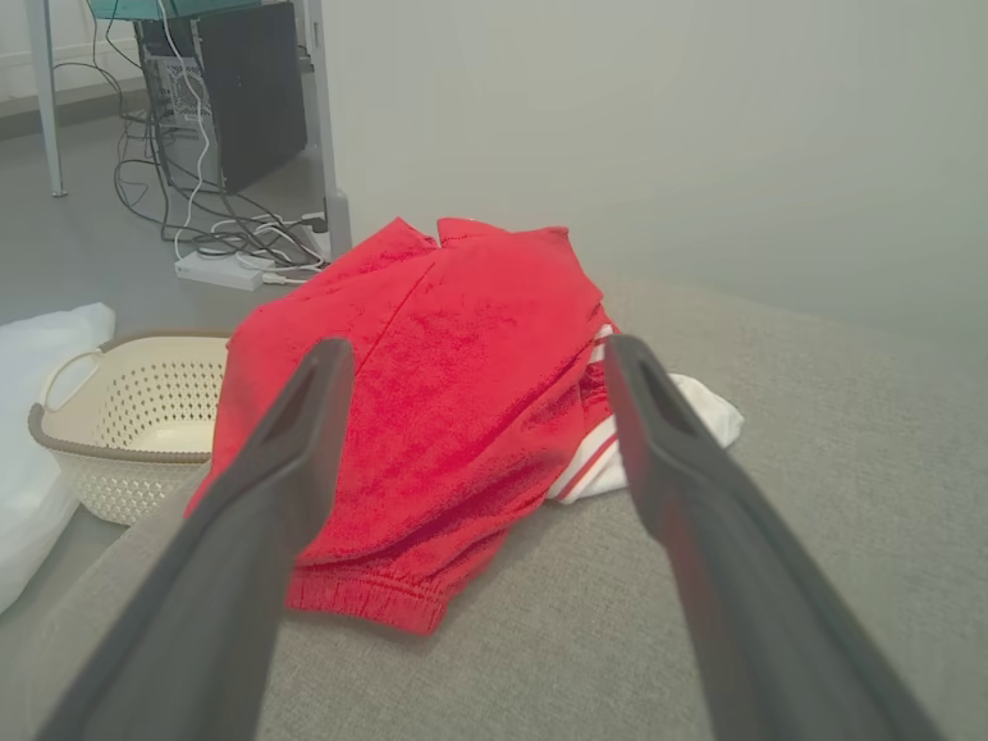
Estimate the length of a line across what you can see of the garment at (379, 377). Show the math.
Real span ≈ 15.6 cm
Endpoints: (286, 299), (535, 508)
Span in the image = √((535 - 286)² + (508 - 299)²) = 325 px
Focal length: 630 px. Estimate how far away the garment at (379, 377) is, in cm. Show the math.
Depth = focal length · real span / span in the image = 630 · 15.6 / 325 = 30.2 cm
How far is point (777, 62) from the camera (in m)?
0.657
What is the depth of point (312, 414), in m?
0.085
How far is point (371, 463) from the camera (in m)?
0.268
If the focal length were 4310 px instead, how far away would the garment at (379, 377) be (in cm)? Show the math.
Depth = focal length · real span / span in the image = 4310 · 15.6 / 325 = 206.9 cm
